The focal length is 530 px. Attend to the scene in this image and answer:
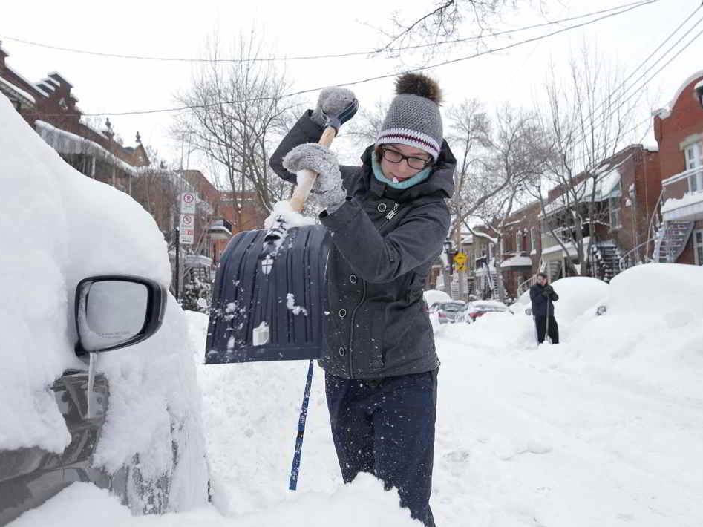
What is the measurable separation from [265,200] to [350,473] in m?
15.6

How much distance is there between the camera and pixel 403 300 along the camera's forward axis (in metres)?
1.93

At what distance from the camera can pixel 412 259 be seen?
5.43ft

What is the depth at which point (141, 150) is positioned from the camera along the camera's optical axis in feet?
66.0

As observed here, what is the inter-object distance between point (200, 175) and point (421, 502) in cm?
1950

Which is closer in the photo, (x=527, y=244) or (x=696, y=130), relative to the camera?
(x=696, y=130)

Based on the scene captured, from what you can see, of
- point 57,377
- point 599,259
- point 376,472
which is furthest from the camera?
point 599,259

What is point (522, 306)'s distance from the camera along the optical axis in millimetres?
18673

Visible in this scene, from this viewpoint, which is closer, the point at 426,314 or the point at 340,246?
the point at 340,246

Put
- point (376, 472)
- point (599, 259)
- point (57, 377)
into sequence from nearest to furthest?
point (57, 377) → point (376, 472) → point (599, 259)

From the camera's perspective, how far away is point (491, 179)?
28497mm

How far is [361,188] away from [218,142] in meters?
15.7

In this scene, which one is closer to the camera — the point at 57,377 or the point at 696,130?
the point at 57,377

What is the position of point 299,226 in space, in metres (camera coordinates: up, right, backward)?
(0.15, -0.21, -2.14)

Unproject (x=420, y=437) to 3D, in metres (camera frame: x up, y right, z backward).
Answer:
(-0.61, 0.24, -1.85)

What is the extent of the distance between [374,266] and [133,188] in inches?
670

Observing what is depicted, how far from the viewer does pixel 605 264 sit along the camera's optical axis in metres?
25.3

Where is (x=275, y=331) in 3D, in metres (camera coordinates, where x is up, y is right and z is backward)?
(-0.29, -0.33, -2.25)

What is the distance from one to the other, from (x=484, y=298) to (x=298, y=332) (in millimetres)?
38603

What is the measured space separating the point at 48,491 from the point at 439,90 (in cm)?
194

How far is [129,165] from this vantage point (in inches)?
769

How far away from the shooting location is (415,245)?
168cm

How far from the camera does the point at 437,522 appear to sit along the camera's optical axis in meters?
2.85
